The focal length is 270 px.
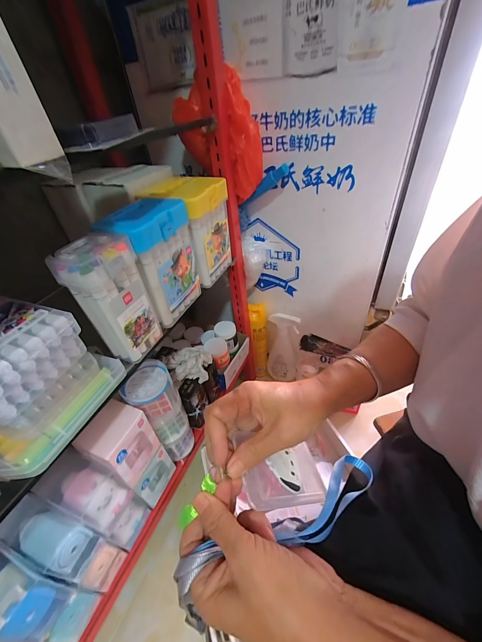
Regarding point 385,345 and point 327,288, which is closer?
point 385,345

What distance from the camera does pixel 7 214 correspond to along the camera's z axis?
484mm

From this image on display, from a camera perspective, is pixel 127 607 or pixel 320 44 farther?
pixel 127 607

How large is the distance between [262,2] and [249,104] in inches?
4.55

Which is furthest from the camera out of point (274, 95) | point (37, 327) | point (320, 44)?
point (274, 95)

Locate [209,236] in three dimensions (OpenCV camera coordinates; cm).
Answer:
(-5.4, -14.3, 46.0)

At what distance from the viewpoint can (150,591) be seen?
1.761 feet

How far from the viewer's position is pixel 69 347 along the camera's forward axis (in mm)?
304

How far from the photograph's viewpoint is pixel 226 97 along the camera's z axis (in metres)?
0.433

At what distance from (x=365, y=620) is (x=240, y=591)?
7.5 cm

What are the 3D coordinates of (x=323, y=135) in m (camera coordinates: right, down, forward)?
(0.140, -0.315, 0.459)

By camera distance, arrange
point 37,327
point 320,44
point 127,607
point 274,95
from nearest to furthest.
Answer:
point 37,327 → point 320,44 → point 274,95 → point 127,607

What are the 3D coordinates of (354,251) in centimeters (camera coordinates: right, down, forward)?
(23.8, -14.4, 56.6)

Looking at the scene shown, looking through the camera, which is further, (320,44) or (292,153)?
(292,153)

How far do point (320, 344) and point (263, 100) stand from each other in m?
0.499

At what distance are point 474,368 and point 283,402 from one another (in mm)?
152

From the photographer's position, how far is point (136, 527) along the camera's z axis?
0.467m

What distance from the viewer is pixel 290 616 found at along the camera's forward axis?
0.157 metres

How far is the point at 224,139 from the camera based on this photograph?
455 millimetres

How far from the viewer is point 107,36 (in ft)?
1.513

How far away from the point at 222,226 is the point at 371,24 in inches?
13.18

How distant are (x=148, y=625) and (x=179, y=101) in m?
0.932

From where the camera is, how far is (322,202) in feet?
1.728
